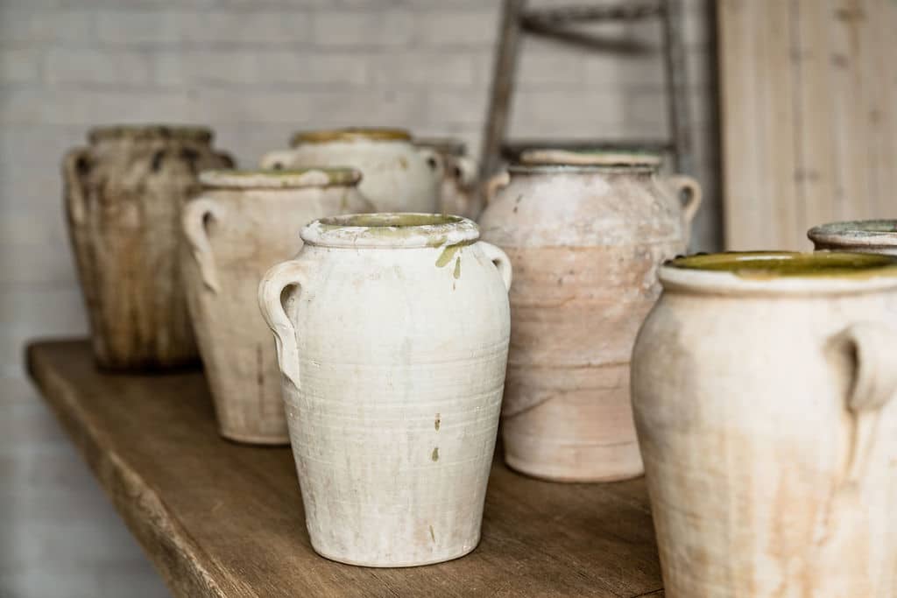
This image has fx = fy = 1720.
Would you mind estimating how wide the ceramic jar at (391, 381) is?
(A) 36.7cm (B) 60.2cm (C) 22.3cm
(C)

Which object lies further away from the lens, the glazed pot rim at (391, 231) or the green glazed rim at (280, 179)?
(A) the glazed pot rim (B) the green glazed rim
(B)

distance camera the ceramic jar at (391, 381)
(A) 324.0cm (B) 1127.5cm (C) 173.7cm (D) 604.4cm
(C)

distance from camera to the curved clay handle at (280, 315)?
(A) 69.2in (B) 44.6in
(A)

